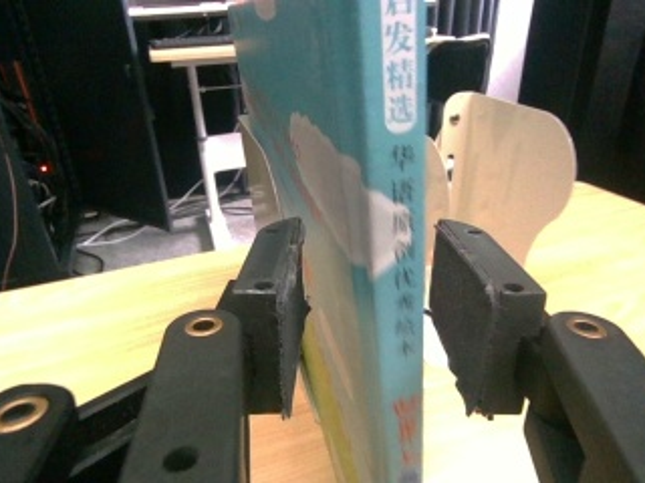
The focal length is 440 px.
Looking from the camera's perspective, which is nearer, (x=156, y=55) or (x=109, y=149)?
(x=156, y=55)

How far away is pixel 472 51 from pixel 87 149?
1.471m

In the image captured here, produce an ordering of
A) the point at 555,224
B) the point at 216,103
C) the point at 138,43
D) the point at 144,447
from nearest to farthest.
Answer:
the point at 144,447 → the point at 555,224 → the point at 138,43 → the point at 216,103

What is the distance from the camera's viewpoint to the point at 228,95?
1.948m

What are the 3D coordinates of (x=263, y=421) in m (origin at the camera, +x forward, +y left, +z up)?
(0.286, 0.039, -0.118)

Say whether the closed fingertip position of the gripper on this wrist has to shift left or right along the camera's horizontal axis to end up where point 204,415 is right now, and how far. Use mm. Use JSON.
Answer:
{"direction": "left", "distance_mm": 26}

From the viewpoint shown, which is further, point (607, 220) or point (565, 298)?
point (607, 220)

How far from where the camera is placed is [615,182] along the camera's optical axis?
57.82 inches

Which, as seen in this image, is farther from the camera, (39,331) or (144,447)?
(39,331)

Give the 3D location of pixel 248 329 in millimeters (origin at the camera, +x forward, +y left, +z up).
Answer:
(75, 13, -15)

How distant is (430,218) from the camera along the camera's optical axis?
34.0cm

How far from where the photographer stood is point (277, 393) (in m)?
0.079

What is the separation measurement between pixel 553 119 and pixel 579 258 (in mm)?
221

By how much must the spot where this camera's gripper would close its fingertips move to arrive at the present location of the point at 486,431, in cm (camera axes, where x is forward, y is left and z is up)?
(15.3, -9.0, -11.0)

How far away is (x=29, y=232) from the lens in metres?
1.333

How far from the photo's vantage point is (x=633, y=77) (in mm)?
1347

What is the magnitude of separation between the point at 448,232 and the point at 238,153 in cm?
184.5

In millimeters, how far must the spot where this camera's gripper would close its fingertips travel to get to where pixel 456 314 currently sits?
30

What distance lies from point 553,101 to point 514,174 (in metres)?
1.329

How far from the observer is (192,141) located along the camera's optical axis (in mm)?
1925

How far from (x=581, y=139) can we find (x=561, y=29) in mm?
357

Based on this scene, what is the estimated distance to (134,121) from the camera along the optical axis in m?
1.526

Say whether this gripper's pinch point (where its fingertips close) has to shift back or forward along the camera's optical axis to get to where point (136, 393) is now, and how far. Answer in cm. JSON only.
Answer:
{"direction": "back", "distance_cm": 4.7}

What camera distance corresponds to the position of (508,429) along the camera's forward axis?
0.874 feet

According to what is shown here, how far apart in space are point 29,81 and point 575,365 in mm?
2080

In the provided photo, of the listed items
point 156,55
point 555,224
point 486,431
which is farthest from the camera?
point 156,55

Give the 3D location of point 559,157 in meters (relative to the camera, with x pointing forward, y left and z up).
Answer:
(0.288, -0.158, 0.056)
